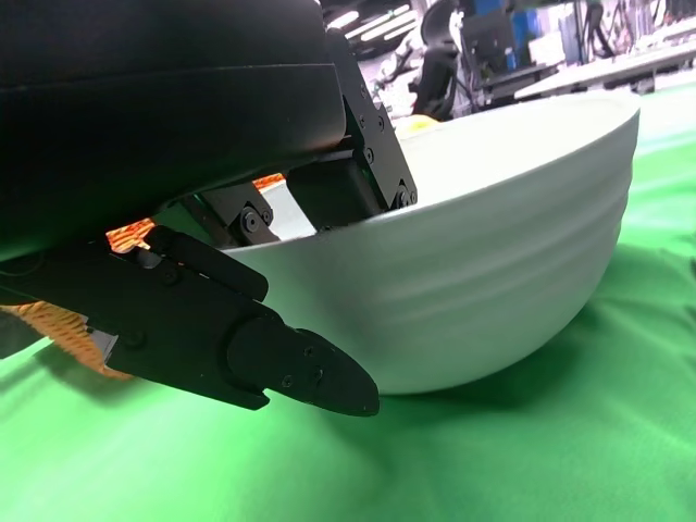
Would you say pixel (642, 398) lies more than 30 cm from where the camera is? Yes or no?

No

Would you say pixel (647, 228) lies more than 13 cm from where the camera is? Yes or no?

Yes

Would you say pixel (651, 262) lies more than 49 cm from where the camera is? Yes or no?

No

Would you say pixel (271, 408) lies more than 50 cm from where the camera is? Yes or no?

No

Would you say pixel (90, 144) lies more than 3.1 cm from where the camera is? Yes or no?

Yes

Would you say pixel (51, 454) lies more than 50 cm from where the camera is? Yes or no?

No

